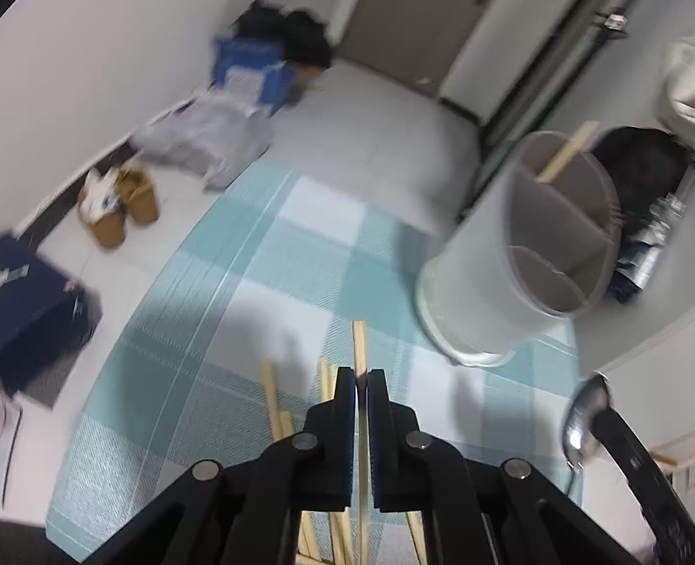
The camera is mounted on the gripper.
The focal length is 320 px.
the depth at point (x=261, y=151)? Its depth is about 94.2 cm.
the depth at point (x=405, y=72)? Its depth is about 197.4 cm.
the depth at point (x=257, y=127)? Its depth is about 89.8 cm.
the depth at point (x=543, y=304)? Its depth is about 18.6 cm.
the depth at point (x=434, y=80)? Its depth is about 194.6 cm.
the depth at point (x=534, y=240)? Its depth is about 20.9 cm.
